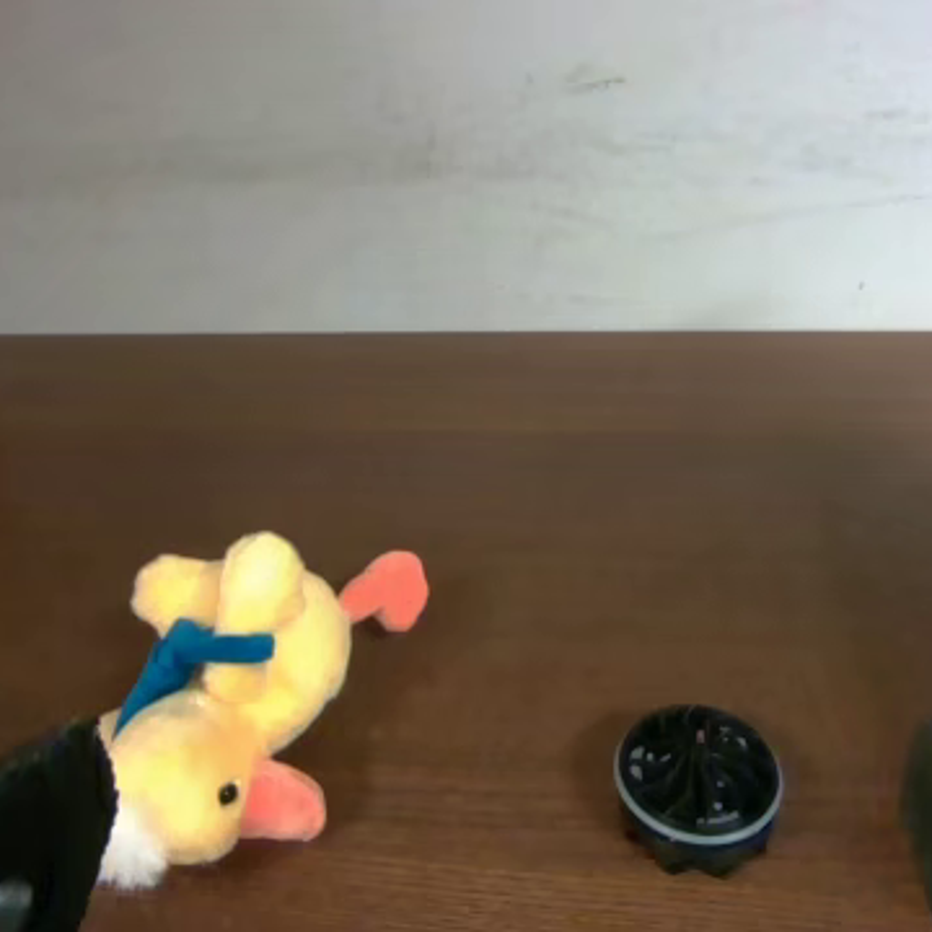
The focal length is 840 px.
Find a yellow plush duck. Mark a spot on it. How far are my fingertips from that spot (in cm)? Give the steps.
Where the fingertips would meet: at (506, 765), depth ≈ 9.5 cm
Yellow plush duck: at (247, 617), depth ≈ 27.6 cm
Forward = object depth - fingertip depth = 27.6 - 9.5 = 18.1 cm
Right of the fingertips ≈ -8.7 cm
Down from the fingertips ≈ 1.5 cm
Distance = √(forward² + right² + down²) = √(18.1² + (-8.7)² + 1.5²) = 20.1 cm
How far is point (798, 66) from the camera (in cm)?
51.7
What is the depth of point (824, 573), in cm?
37.7
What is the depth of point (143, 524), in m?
0.443
